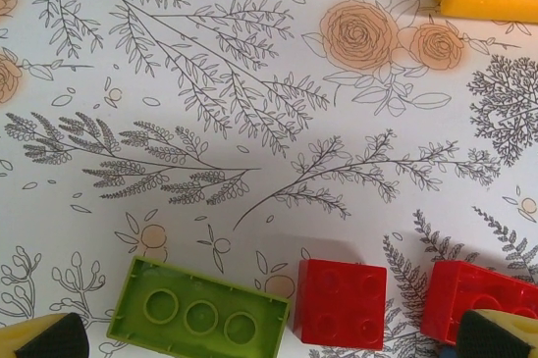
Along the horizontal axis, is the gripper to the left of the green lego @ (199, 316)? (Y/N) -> N.
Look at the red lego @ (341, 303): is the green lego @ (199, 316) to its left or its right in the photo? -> Left.
